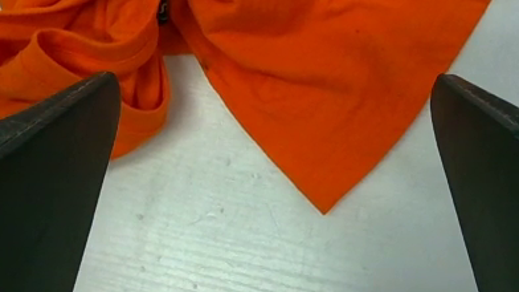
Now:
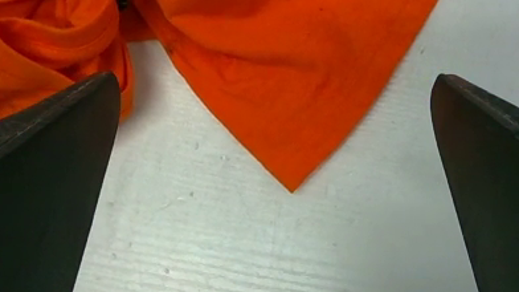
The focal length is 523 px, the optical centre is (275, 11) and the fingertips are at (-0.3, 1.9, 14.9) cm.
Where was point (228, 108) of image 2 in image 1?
[261, 126]
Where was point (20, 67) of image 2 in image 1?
[59, 77]
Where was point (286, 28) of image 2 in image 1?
[322, 49]
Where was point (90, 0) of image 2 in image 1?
[130, 14]
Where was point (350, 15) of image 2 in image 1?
[386, 38]
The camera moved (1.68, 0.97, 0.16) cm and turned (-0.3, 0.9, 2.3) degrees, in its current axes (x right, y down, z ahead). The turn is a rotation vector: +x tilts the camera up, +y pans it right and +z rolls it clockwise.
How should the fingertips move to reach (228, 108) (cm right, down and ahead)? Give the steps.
In image 1: (261, 126)
Lens distortion: small
With the camera's turn undone = (261, 126) rotated by (0.3, -0.9, -2.3) degrees = (257, 124)
Disparity in x = 257 - 228 = 29 px
Pixels from centre = 257 - 275 = -18 px
Depth = (focal length × move right - pixels from centre × move ahead) / disparity = (523 × 1.68 - (-18) × 0.16) / 29 = (878.64 - (-2.88)) / 29 = 881.52 / 29 = 30.4 cm
Right of the camera = (x - centre x) × depth / focal length = (228 - 275) × 30.4 / 523 = -2.7 cm
Down from the camera = (y - centre y) × depth / focal length = (108 - 11) × 30.4 / 523 = 5.6 cm
From the fingertips = (right, down, depth) - fingertips = (-2.7, 5.6, 30.4) - (-0.3, 1.9, 14.9) = (-2.4, 3.7, 15.5) cm
Would closing now pinch that exact spot? no
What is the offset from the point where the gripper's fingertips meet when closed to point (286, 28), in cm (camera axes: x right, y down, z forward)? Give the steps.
In image 1: (322, 49)
Lens distortion: small
With the camera's turn undone = (322, 49) rotated by (0.3, -0.9, -2.3) degrees = (315, 44)
Disparity in x = 315 - 286 = 29 px
Pixels from centre = 315 - 275 = 40 px
Depth = (focal length × move right - pixels from centre × move ahead) / disparity = (523 × 1.68 - 40 × 0.16) / 29 = (878.64 - 6.4) / 29 = 872.24 / 29 = 30.1 cm
Right of the camera = (x - centre x) × depth / focal length = (286 - 275) × 30.1 / 523 = 0.6 cm
Down from the camera = (y - centre y) × depth / focal length = (28 - 11) × 30.1 / 523 = 1.0 cm
From the fingertips = (right, down, depth) - fingertips = (0.6, 1.0, 30.1) - (-0.3, 1.9, 14.9) = (0.9, -0.9, 15.2) cm
Would closing now pinch that exact spot? no
